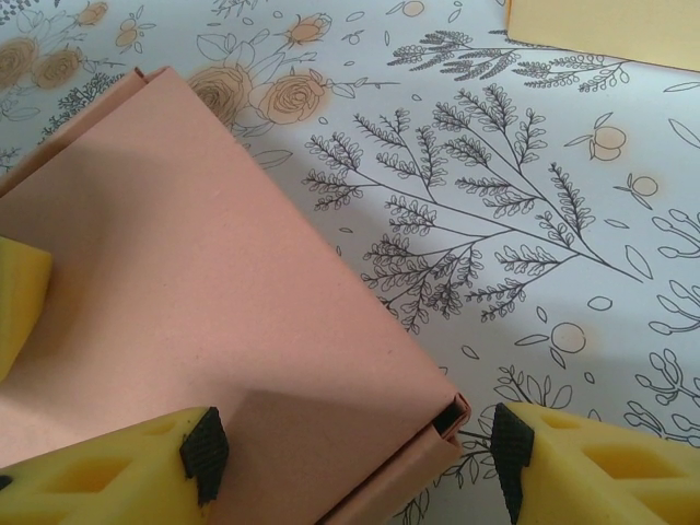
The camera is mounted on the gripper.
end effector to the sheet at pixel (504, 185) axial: 7.0 cm.
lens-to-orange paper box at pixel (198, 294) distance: 10.8 cm.
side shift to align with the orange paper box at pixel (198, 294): 4.0 cm to the left.
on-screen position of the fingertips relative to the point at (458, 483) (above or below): Above.
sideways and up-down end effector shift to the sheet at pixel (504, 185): 5.0 cm to the right / 3.5 cm up.
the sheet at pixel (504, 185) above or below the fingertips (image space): Above.
